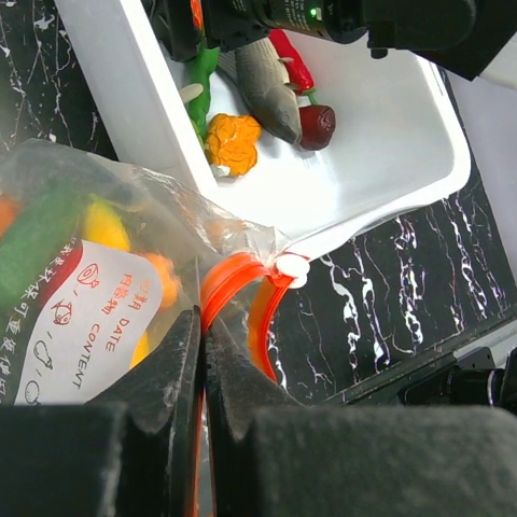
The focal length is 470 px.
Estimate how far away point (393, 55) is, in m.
0.46
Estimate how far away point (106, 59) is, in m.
0.35
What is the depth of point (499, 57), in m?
0.24
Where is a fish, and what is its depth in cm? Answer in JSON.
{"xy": [252, 67], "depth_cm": 48.7}
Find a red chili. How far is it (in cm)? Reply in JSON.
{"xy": [301, 75], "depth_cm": 52.0}
